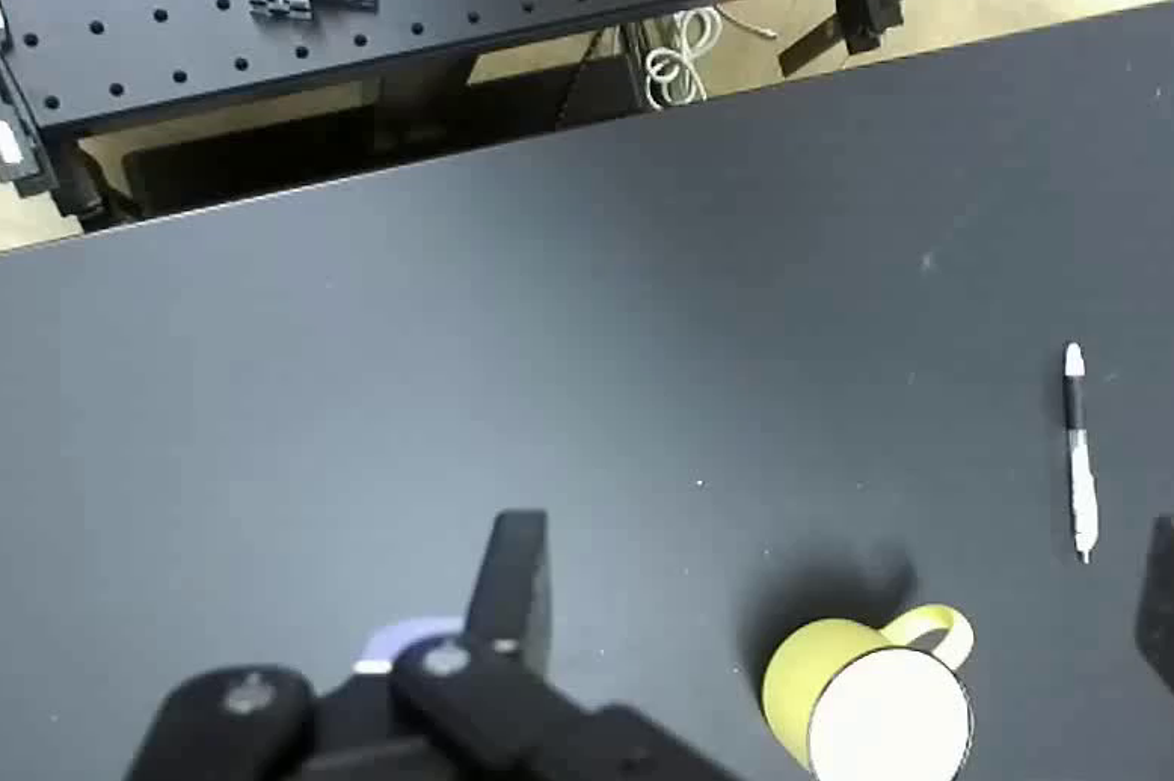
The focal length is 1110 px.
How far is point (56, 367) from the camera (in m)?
0.550
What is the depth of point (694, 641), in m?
0.648
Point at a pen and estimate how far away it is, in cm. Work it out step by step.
Location: (1085, 516)
Opposite edges: (1073, 342), (1087, 562)
Size in pixels = √((1087 - 1073)² + (562 - 342)²) = 220 px
Actual size ≈ 14.1 cm
Depth = focal length · actual size / size in pixels = 1110 · 14.1 / 220 = 71.1 cm
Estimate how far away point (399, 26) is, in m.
0.580
